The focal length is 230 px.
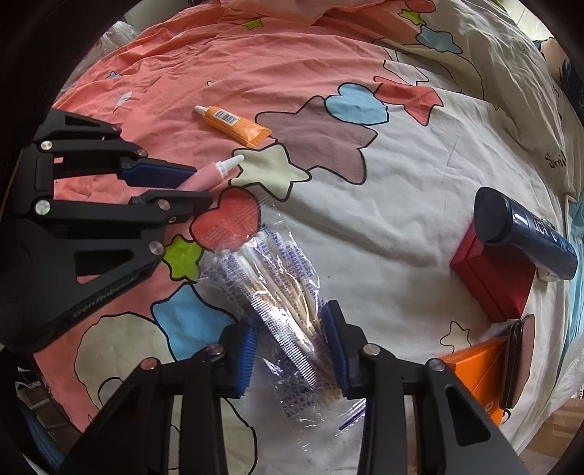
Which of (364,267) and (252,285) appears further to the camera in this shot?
(364,267)

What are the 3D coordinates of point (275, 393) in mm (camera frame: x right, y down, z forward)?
(-10, 85, 113)

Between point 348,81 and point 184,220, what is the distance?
195mm

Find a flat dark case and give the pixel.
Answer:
[520, 358]

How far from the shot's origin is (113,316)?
12.4 centimetres

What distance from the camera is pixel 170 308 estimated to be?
0.413ft

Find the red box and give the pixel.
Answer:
(492, 277)

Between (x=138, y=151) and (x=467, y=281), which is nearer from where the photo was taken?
(x=138, y=151)

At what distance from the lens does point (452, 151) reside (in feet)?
0.50

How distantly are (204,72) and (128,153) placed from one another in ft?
0.51

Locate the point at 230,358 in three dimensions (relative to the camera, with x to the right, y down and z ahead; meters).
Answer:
(-0.023, 0.041, 0.075)

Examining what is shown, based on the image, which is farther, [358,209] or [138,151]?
[358,209]

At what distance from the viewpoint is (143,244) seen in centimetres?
8.4

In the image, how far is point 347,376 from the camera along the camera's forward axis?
0.07 meters

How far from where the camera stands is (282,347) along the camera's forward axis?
0.10 meters

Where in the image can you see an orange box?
(478,369)

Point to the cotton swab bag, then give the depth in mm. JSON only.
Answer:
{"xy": [277, 292], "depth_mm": 106}

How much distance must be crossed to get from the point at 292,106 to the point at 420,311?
181 mm

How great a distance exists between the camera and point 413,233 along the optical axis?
13.4 cm

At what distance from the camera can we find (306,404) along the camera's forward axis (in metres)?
0.10

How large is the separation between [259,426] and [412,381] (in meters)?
0.10

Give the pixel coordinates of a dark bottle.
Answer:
[525, 234]
